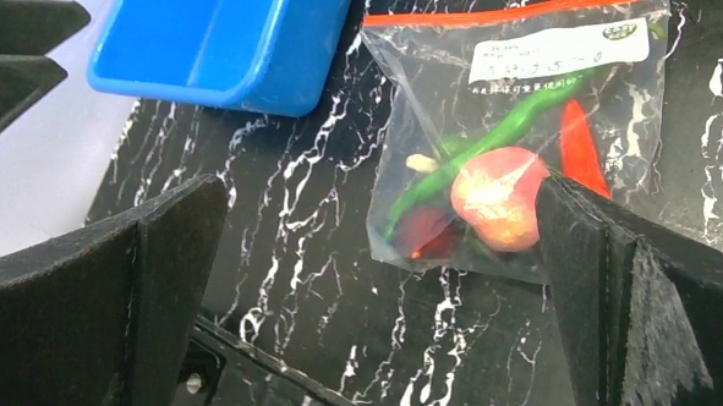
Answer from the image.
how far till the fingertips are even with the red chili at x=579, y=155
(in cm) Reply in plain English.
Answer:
16.4 cm forward.
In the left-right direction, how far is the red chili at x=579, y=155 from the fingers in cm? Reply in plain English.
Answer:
Estimate: 14.6 cm right.
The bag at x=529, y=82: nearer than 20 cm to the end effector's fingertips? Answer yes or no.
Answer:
No.
